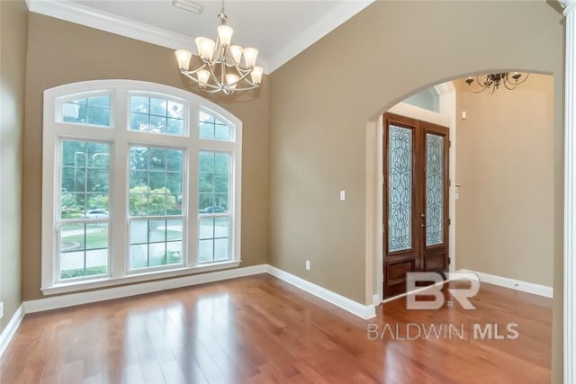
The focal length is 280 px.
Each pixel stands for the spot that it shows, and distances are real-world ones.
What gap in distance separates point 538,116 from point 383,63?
2718 mm

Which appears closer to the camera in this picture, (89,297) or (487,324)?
(487,324)

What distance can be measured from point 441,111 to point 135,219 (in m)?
5.15

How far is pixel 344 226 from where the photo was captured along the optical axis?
3502mm

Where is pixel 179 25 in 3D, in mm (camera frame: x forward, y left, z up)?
(3846, 1497, 2298)

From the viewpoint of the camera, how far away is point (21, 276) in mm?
3186

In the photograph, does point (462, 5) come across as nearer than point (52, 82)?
Yes

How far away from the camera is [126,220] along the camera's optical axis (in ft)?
12.6

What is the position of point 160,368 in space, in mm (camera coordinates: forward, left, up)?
(2256, 1031, -1428)

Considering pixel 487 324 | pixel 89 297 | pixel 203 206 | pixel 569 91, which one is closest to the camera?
pixel 569 91

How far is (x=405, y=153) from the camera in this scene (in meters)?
3.98

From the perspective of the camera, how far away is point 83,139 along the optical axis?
3596mm

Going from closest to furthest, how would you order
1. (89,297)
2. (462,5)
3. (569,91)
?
(569,91) → (462,5) → (89,297)

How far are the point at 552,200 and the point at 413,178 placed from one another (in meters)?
1.82

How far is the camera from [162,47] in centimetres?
407

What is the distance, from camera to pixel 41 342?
2.63m

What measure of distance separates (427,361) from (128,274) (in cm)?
371

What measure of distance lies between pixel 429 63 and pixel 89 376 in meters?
3.89

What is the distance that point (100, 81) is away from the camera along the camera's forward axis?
3.63m

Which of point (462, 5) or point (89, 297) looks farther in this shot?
point (89, 297)

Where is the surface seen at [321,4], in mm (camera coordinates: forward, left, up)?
(3404, -412, 2298)

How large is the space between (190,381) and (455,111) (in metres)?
5.23

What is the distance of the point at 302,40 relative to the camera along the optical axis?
410 centimetres
